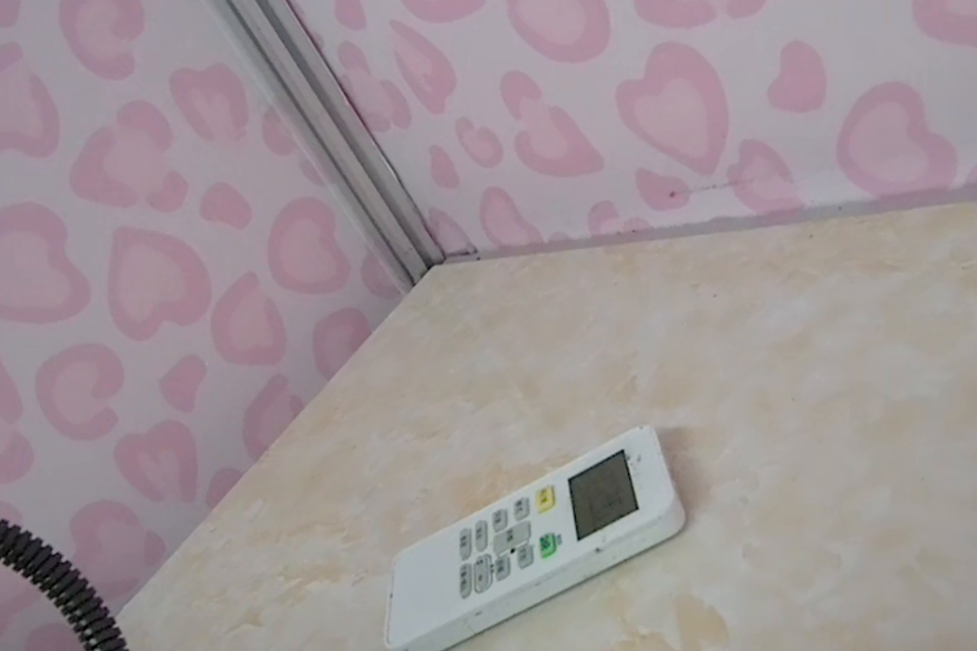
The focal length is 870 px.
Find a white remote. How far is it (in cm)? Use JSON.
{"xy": [601, 508], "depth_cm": 34.2}
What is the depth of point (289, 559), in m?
0.470
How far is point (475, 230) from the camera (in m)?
0.689
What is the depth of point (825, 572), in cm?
28.6
